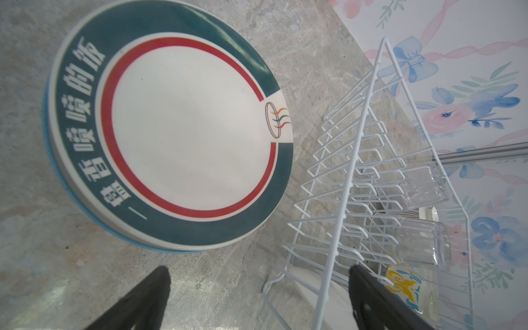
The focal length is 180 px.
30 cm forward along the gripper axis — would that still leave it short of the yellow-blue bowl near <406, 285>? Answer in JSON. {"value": false}
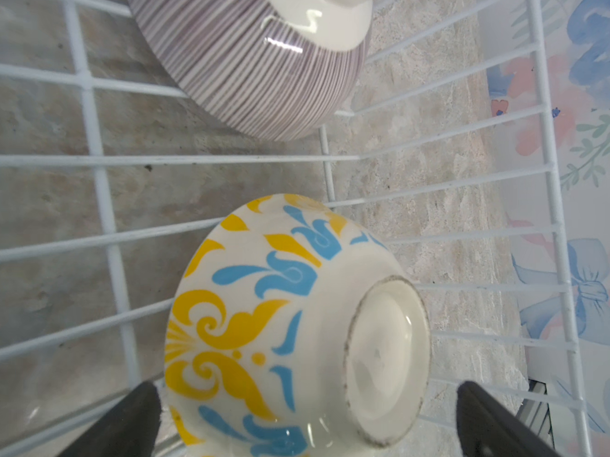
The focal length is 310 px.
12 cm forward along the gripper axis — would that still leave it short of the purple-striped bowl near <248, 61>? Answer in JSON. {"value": false}
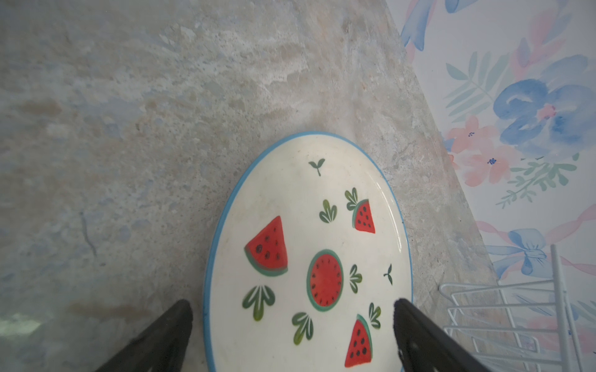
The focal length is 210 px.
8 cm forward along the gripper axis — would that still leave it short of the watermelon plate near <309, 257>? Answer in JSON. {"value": false}
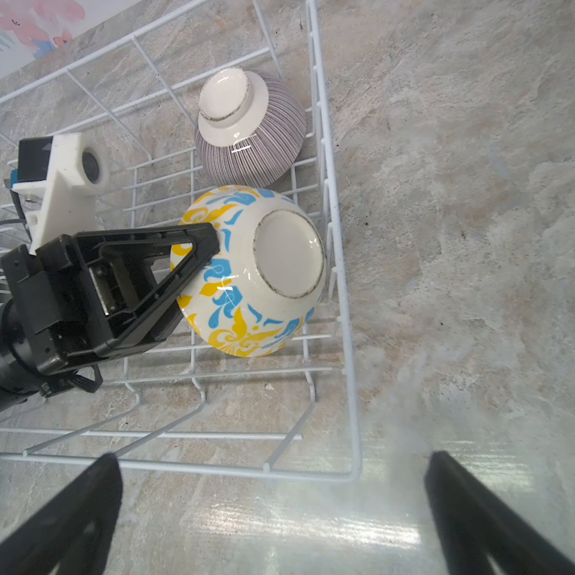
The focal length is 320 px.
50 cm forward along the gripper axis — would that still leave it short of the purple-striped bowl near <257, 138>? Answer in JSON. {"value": false}
